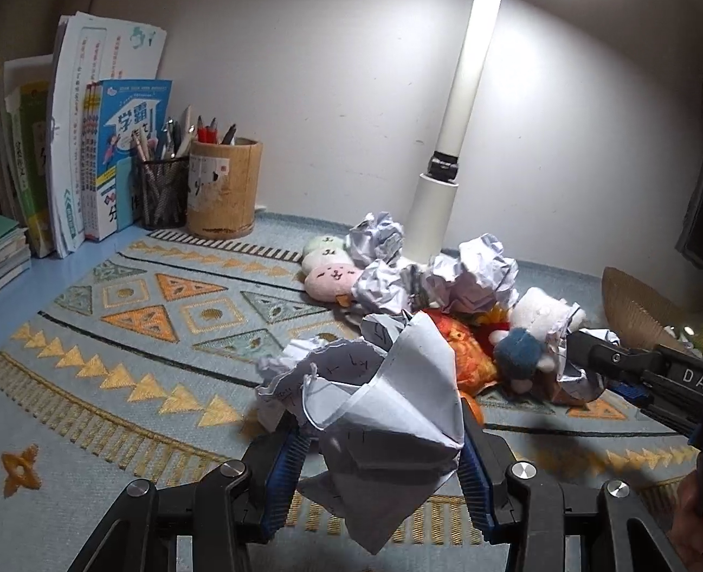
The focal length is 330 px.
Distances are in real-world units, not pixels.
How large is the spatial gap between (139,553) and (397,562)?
13.3cm

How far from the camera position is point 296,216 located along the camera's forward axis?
1.689 feet

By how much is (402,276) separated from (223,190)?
0.866 feet

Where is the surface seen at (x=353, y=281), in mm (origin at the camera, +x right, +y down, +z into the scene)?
(2, -4, 328)

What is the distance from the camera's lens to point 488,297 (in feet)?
0.87

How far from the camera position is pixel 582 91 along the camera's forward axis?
0.35m

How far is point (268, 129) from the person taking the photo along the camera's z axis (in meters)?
0.46

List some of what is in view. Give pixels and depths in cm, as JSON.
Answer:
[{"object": "crumpled paper ball", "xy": [380, 418], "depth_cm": 8.7}]

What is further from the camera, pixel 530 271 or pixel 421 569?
pixel 530 271

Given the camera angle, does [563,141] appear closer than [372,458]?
No

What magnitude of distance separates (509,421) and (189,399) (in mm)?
239

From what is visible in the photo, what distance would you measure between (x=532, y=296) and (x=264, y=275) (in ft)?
0.92

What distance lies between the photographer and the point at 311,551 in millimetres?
125

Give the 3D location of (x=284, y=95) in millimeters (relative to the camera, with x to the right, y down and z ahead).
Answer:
(-101, -282, 436)

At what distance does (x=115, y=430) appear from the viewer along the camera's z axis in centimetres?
16.4

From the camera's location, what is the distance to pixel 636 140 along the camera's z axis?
36.1 centimetres

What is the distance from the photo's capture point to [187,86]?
43.3 centimetres

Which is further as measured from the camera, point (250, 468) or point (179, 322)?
point (179, 322)
